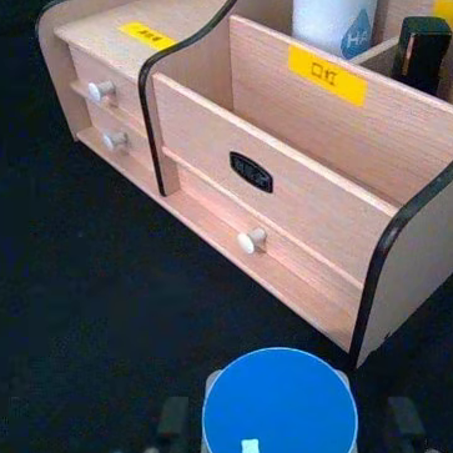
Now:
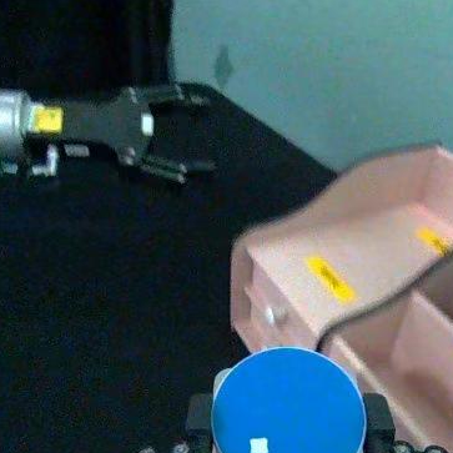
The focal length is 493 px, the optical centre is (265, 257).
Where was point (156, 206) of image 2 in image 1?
out of view
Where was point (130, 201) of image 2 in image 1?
out of view
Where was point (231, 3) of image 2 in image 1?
out of view
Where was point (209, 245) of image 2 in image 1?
[37, 75]
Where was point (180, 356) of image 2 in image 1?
[21, 175]
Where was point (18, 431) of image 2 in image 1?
out of view
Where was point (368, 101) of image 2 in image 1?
out of view
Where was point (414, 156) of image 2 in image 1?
out of view
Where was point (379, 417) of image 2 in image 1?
on the gripper
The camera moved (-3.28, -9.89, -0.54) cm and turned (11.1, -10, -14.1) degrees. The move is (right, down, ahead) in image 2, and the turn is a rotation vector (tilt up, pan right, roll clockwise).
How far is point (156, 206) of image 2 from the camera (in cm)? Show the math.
Same point in image 1: out of view, so can't triangulate
Estimated depth ≈ 56.0 cm
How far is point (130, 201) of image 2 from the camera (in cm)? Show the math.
Same point in image 1: out of view, so can't triangulate
Estimated depth ≈ 56.4 cm
